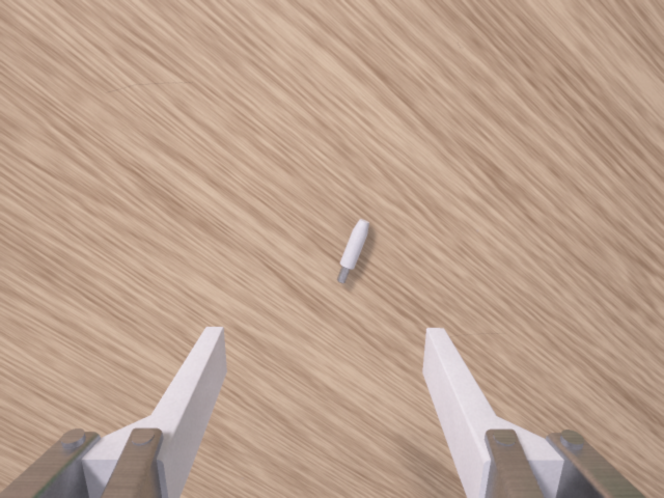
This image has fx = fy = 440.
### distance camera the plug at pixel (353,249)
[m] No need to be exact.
0.25 m

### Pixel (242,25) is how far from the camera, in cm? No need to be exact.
22 cm

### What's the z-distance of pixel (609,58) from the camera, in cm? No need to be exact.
23 cm

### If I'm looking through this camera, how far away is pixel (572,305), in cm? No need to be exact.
27 cm

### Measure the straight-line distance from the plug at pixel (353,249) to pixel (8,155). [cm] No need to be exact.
19 cm

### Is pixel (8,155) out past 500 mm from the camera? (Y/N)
N

